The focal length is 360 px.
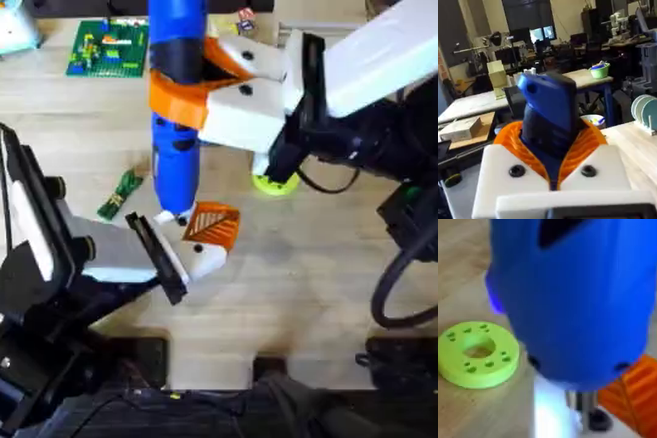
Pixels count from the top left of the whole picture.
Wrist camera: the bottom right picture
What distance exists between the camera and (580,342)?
0.105 metres

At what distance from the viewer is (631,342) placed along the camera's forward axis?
11.1cm

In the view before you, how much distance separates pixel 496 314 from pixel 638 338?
35.1 centimetres

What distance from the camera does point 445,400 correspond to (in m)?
0.339

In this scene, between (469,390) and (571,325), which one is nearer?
(571,325)

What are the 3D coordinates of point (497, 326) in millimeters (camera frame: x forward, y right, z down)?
(403, -56, -2)

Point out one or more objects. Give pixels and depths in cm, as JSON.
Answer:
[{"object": "yellow-green disc", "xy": [478, 354], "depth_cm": 38.4}]

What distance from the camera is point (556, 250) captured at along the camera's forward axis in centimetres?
9.1

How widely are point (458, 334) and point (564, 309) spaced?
0.303 metres

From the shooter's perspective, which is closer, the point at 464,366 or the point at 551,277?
the point at 551,277

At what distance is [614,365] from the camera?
115 mm

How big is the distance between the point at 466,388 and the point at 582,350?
269 mm

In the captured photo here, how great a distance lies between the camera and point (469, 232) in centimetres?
62.5

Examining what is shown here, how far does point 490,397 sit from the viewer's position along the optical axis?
349mm

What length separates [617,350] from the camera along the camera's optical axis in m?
0.110

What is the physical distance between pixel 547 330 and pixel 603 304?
0.018 m

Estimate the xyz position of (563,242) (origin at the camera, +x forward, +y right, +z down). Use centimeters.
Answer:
(9.0, 0.4, -2.1)

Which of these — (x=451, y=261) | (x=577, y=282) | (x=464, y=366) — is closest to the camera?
(x=577, y=282)
